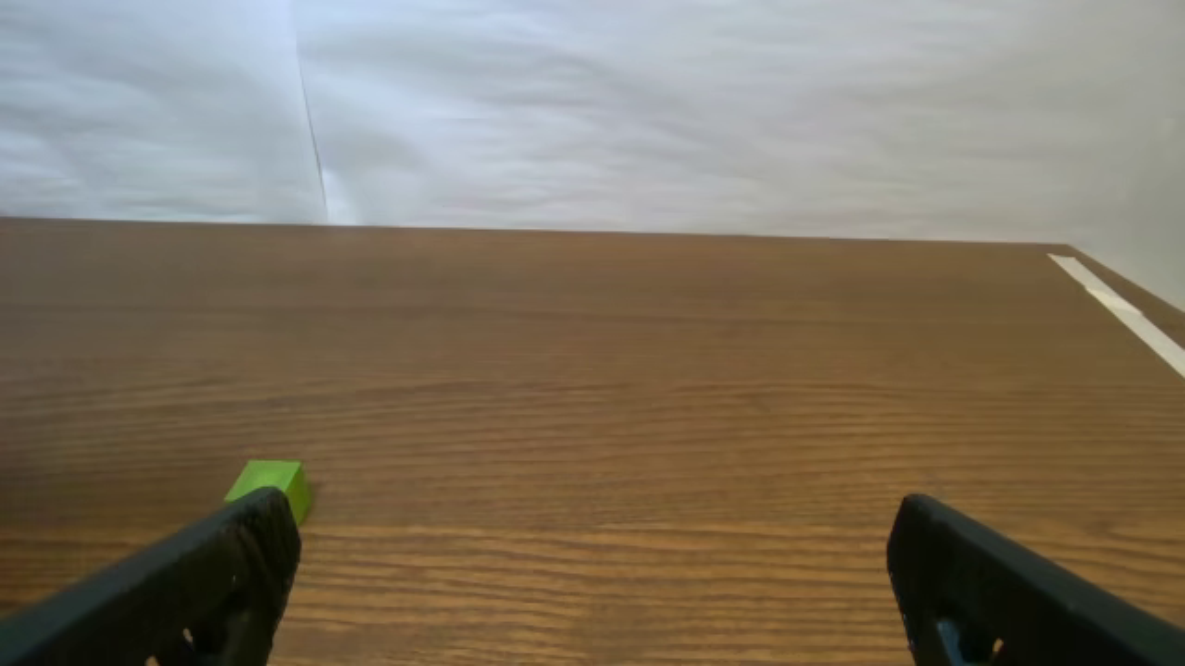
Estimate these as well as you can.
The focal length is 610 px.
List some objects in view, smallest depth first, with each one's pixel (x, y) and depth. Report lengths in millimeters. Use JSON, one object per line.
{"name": "green cube", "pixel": [287, 476], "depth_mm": 303}
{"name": "white tape strip", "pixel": [1102, 293], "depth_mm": 571}

